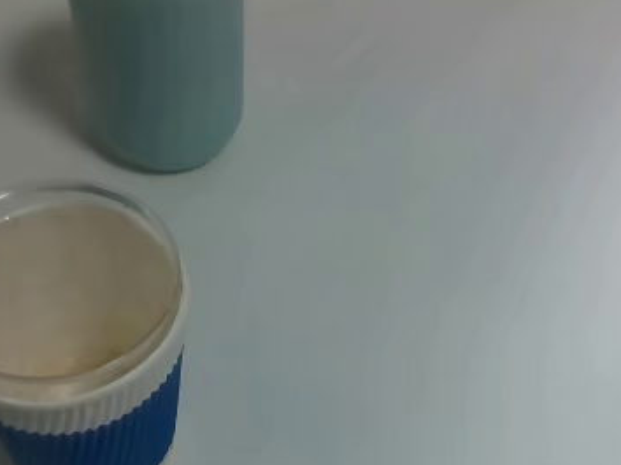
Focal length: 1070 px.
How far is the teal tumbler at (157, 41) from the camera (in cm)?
41.8
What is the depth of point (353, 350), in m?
0.411
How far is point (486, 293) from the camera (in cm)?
43.4
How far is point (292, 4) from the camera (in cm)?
53.8
